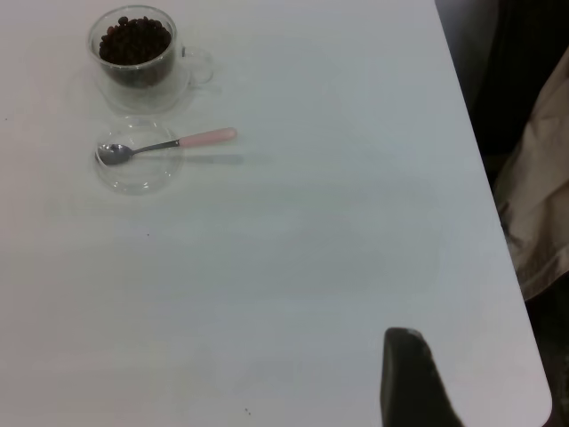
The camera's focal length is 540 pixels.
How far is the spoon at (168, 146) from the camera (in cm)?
54.8
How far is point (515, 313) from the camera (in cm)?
48.4
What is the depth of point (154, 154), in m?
0.557
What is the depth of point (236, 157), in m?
0.559
